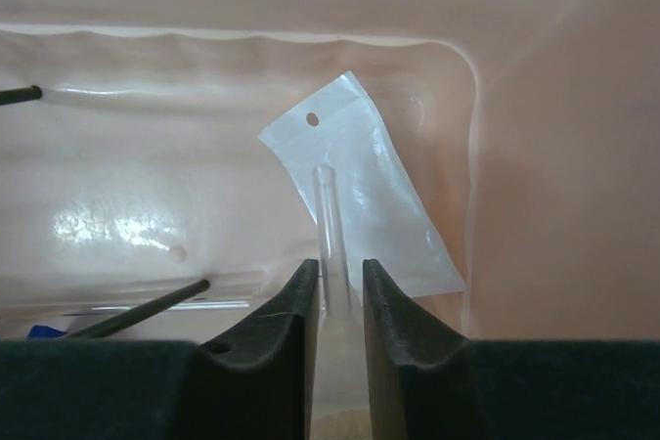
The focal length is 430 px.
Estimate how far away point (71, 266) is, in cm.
19.5
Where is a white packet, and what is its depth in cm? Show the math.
Position in the image: (330, 131)
Edge pixels: (304, 101), (425, 295)
Span in the image = sqrt((425 - 304)^2 + (295 - 101)^2) = 229 px
Physical span: about 10.1 cm
Depth = focal length * physical span / span in the image = 430 * 10.1 / 229 = 19.0 cm
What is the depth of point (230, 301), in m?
0.203
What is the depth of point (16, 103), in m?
0.176
